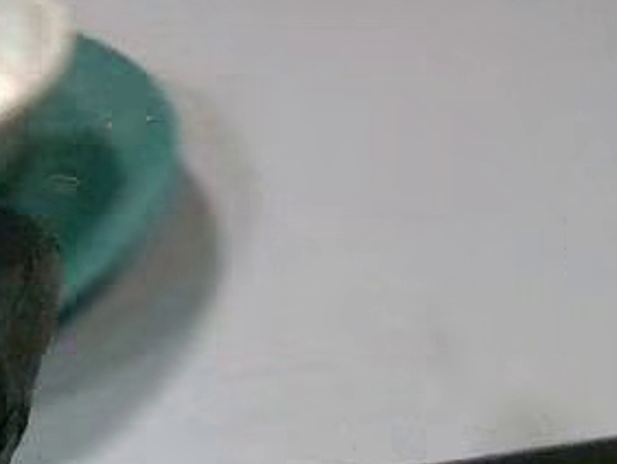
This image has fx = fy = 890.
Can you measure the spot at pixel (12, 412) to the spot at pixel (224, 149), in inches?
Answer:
10.4
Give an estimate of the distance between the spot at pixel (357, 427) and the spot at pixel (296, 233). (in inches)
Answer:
3.4
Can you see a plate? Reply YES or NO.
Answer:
YES.
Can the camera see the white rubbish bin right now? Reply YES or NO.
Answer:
NO.
